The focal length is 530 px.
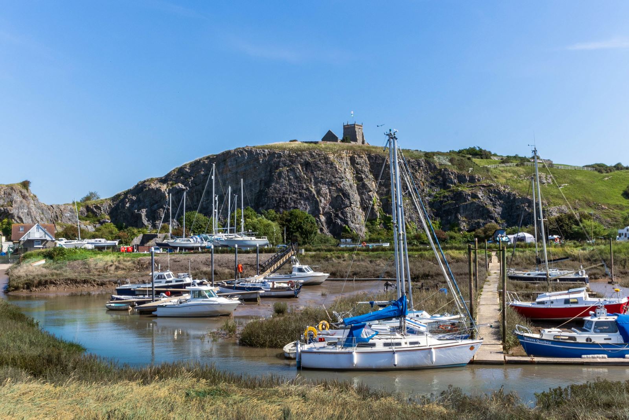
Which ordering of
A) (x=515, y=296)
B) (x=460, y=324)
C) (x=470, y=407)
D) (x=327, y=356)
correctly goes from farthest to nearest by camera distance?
(x=515, y=296), (x=460, y=324), (x=327, y=356), (x=470, y=407)

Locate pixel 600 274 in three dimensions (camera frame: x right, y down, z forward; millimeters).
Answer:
(27121, 6143, 50156)

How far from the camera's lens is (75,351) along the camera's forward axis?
811 inches

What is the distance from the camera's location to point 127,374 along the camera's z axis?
15984mm

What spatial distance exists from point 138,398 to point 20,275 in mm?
46688

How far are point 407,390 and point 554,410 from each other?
491 centimetres

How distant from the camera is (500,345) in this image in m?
21.6

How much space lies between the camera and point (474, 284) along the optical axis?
124 feet

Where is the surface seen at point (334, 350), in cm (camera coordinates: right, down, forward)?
(72, 510, 1930)

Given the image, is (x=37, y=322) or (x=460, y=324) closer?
(x=460, y=324)

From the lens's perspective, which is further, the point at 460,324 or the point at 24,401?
the point at 460,324

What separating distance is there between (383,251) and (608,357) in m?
54.5

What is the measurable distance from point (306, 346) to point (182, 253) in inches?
2281

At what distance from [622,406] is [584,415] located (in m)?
1.52

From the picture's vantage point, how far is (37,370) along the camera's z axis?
634 inches

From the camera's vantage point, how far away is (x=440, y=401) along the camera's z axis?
14336 millimetres

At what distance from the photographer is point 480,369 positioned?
19172 mm

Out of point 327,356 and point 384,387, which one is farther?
point 327,356

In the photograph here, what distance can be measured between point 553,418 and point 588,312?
18388 mm

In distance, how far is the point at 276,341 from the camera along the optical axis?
945 inches

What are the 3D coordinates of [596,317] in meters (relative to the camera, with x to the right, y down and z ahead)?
(11.32, 4.29, 21.23)

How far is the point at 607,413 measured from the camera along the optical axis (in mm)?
12203

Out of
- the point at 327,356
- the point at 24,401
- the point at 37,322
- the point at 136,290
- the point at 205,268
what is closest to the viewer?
the point at 24,401
